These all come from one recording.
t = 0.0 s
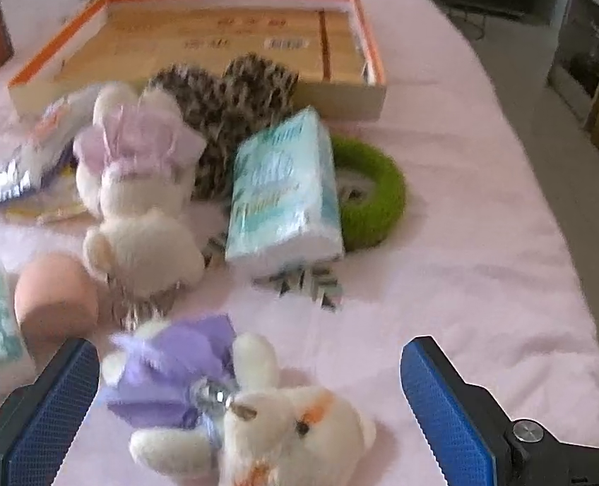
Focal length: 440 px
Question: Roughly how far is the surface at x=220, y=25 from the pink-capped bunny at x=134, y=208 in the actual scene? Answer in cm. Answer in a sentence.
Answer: The estimated distance from the pink-capped bunny at x=134, y=208 to the surface at x=220, y=25 is 31.1 cm.

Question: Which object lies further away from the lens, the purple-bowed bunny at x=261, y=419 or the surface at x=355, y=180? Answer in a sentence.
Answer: Depth comparison of the purple-bowed bunny at x=261, y=419 and the surface at x=355, y=180: the farther is the surface at x=355, y=180.

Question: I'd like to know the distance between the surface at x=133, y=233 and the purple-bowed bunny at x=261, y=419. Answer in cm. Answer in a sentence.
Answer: A string stretched from the surface at x=133, y=233 to the purple-bowed bunny at x=261, y=419 would measure 10.2 cm.

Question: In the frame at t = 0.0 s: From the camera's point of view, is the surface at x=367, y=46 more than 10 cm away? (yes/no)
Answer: yes

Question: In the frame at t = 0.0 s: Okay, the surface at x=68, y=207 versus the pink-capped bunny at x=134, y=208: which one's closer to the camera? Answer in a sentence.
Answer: Between the surface at x=68, y=207 and the pink-capped bunny at x=134, y=208, the one closer to the camera is the pink-capped bunny at x=134, y=208.

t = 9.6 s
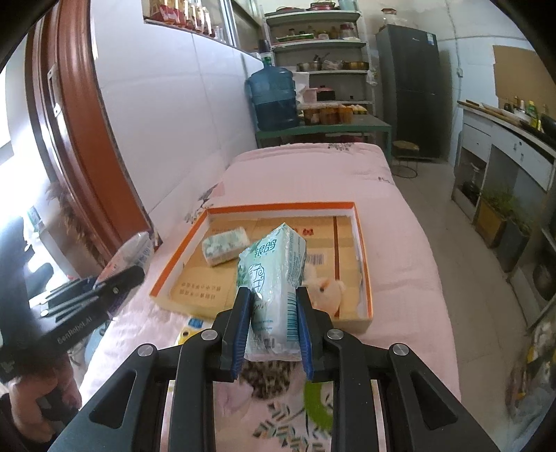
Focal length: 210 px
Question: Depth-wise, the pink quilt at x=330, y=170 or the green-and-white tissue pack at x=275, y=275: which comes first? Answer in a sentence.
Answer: Comparing the pink quilt at x=330, y=170 with the green-and-white tissue pack at x=275, y=275, the nearer to the camera is the green-and-white tissue pack.

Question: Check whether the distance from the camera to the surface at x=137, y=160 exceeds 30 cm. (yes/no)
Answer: yes

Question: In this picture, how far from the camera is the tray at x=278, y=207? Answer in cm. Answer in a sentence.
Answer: The distance between the lens and the tray at x=278, y=207 is 40.2 cm.

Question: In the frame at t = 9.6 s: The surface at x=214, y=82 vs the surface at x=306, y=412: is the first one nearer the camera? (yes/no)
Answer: no

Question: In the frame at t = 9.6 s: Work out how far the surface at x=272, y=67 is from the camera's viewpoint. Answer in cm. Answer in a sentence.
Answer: The surface at x=272, y=67 lies at roughly 95.3 cm from the camera.

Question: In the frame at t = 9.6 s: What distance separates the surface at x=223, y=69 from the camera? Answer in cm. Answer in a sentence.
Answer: In camera coordinates, the surface at x=223, y=69 has a depth of 72.1 cm.

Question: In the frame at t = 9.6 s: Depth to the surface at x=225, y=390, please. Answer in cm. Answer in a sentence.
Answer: The photo places the surface at x=225, y=390 at a depth of 14.3 cm.

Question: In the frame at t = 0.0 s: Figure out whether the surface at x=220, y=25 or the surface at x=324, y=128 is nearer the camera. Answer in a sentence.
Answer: Comparing the surface at x=324, y=128 and the surface at x=220, y=25, the smaller distance from the camera belongs to the surface at x=324, y=128.

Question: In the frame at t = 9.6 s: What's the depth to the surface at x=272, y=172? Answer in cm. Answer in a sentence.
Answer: The depth at the surface at x=272, y=172 is 61.3 cm.

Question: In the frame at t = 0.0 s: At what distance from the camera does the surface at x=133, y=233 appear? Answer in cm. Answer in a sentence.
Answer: The surface at x=133, y=233 appears at a camera distance of 18.5 cm.

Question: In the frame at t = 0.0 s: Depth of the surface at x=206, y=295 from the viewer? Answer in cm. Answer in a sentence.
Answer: The camera sees the surface at x=206, y=295 at a depth of 21.1 cm.

